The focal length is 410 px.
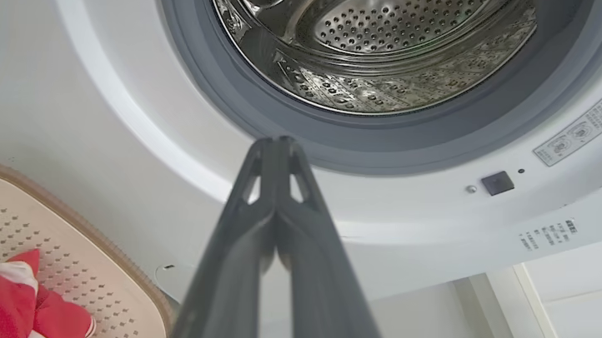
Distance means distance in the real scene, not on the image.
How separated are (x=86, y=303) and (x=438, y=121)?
0.42 meters

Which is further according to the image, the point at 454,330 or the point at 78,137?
the point at 454,330

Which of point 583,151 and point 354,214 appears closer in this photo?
point 583,151

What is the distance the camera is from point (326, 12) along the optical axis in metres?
0.69

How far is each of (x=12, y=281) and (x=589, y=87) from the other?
1.746 feet

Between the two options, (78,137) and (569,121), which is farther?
(78,137)

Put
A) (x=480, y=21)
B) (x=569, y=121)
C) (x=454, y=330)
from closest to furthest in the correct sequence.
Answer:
(x=569, y=121) < (x=480, y=21) < (x=454, y=330)

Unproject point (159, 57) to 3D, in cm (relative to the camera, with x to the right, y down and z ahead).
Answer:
(-12.7, -10.0, 35.5)

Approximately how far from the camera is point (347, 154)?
1.287 feet

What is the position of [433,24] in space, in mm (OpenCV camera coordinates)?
(228, -248, 694)

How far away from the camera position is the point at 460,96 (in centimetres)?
39.0

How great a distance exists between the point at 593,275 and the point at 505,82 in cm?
233.3

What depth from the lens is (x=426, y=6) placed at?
26.46 inches

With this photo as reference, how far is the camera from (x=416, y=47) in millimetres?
724

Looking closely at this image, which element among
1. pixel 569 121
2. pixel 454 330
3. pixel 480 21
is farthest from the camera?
pixel 454 330

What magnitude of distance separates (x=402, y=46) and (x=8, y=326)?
675 mm

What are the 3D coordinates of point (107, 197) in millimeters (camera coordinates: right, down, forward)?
(-222, 34, 467)

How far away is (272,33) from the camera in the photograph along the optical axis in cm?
70.7

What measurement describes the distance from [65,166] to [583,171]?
1.668ft

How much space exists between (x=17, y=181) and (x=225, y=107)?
0.20 metres

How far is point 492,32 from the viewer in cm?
66.3

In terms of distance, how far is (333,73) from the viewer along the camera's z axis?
72.3cm

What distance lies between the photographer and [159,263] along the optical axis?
53.9 centimetres
